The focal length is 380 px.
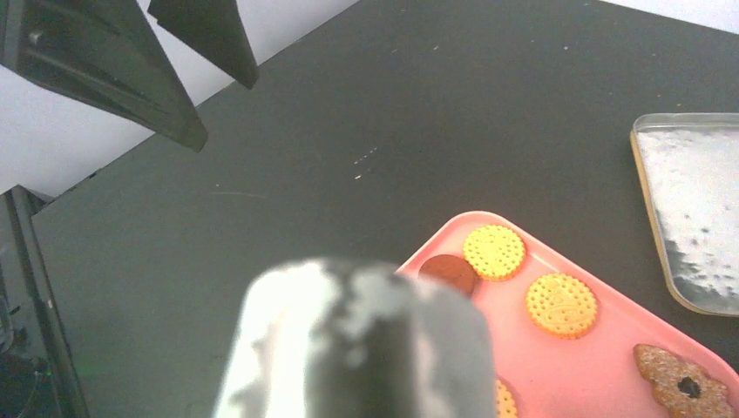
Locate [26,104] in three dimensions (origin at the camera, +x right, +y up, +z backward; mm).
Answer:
(-417, 130, -460)

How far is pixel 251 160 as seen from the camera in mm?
438

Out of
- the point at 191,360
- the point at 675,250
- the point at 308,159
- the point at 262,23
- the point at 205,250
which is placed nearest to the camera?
the point at 675,250

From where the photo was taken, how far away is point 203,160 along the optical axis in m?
0.456

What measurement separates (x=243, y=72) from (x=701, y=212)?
356 mm

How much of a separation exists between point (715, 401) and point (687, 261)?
0.097m

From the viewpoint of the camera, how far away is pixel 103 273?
38.6 centimetres

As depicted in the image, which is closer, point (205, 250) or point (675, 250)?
point (675, 250)

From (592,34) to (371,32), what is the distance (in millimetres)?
285

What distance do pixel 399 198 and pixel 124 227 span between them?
0.308 m

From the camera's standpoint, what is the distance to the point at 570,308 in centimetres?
26.4

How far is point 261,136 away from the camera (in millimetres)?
460

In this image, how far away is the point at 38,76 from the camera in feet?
0.501

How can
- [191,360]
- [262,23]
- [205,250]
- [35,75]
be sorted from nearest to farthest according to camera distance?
1. [35,75]
2. [191,360]
3. [205,250]
4. [262,23]

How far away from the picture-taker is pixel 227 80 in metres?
0.590

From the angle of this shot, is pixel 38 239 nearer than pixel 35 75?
No

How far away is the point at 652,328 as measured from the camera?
0.252 metres

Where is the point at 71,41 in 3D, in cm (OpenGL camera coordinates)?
(-12.0, 6.9, -15.2)

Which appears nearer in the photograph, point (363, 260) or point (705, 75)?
point (363, 260)

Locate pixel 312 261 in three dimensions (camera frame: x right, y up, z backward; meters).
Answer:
(-0.048, -0.047, -0.343)

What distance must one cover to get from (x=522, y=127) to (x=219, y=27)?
11.72 inches

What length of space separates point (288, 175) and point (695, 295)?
362mm

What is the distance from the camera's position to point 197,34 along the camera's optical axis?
0.222m
